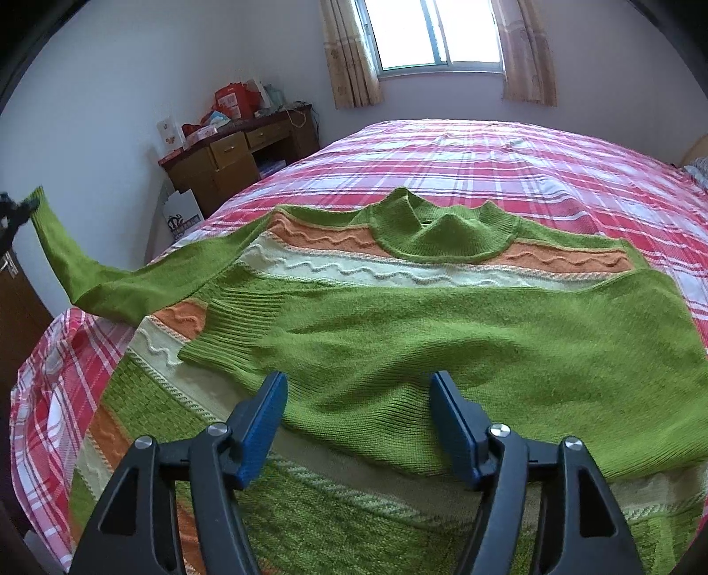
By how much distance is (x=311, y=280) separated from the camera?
0.664 feet

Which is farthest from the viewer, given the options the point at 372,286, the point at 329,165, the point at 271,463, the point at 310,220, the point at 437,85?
the point at 437,85

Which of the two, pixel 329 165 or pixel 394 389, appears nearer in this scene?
pixel 394 389

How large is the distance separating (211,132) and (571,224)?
163.7 centimetres

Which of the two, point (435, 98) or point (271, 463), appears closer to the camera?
point (271, 463)

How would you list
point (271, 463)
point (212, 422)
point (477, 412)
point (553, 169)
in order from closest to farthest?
1. point (477, 412)
2. point (271, 463)
3. point (212, 422)
4. point (553, 169)

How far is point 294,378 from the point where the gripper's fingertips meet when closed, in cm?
3.4

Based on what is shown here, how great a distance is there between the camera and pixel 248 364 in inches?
5.83

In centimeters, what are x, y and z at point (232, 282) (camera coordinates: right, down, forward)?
(-10.8, -1.8, 21.9)

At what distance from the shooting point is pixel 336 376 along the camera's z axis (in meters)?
0.132

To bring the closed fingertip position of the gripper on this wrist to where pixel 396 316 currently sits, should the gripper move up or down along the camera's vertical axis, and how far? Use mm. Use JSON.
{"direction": "up", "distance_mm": 29}

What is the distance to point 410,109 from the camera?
1.578 meters

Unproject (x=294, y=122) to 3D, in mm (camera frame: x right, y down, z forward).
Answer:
(-464, -1355, 1670)

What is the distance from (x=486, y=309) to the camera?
5.67 inches

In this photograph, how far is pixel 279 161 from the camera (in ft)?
5.718

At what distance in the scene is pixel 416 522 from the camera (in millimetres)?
74

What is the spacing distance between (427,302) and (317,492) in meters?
0.118

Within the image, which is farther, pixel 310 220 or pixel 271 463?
pixel 310 220

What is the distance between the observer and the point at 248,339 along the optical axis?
16.4 cm

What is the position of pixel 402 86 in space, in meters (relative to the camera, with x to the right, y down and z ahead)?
(0.330, -1.566, 1.475)

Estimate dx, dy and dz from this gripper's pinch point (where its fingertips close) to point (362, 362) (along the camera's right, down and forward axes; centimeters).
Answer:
(0.2, -0.7, 0.5)

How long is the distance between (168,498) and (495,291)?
7.30 inches

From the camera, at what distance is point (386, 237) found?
23.0 cm

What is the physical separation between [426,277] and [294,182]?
0.342 m

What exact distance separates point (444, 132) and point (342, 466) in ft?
2.698

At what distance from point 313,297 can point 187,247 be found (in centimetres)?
21.5

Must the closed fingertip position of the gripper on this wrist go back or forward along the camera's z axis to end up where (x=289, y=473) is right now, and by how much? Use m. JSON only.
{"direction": "back", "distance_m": 0.032}
